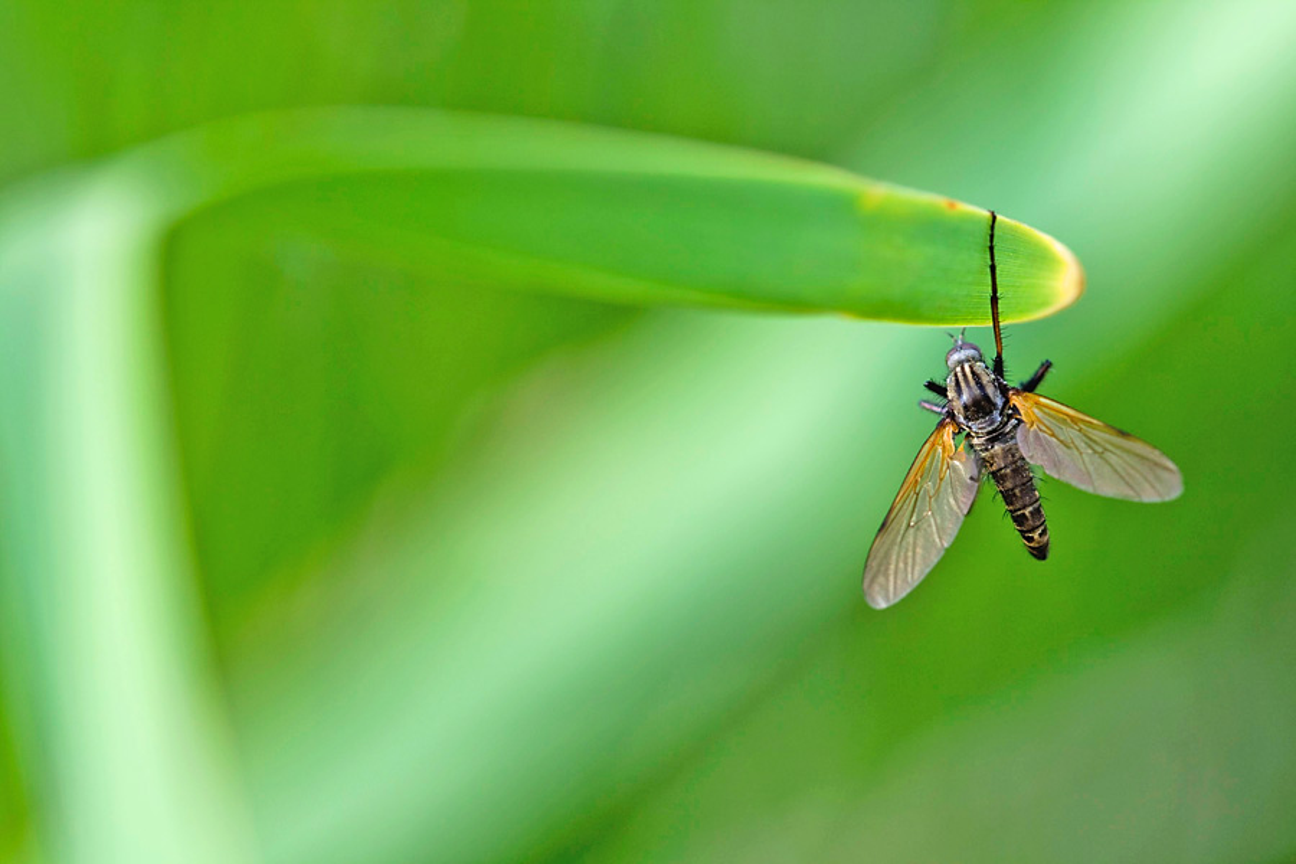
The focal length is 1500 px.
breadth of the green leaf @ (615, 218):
0.7 cm
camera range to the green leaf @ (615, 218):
6.6 cm
